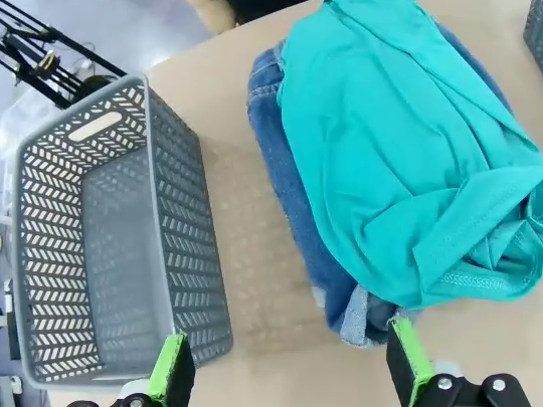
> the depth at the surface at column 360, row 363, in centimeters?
33.4
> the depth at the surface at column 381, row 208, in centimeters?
24.7
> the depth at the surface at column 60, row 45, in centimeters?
209.1
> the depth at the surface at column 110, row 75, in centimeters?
177.9
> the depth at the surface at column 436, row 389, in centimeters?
8.4
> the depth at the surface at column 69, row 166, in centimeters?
46.1
